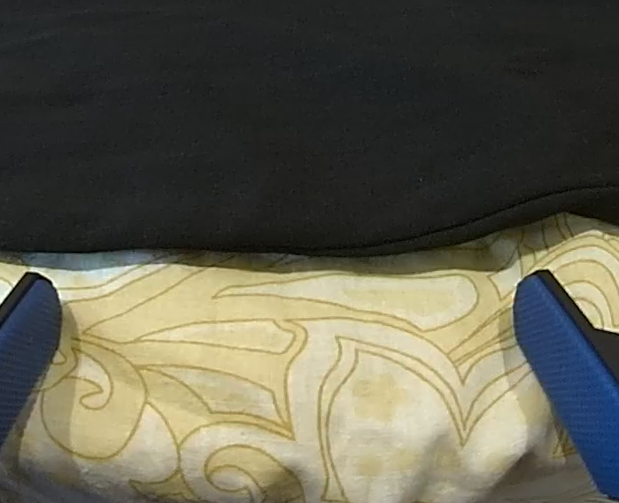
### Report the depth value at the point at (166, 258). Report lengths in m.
0.124 meters

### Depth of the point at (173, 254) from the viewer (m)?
0.124 meters

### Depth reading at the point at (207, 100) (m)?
0.156 meters

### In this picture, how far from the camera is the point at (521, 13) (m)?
0.190 meters

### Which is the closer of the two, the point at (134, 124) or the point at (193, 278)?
the point at (193, 278)

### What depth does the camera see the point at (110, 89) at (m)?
0.160 meters

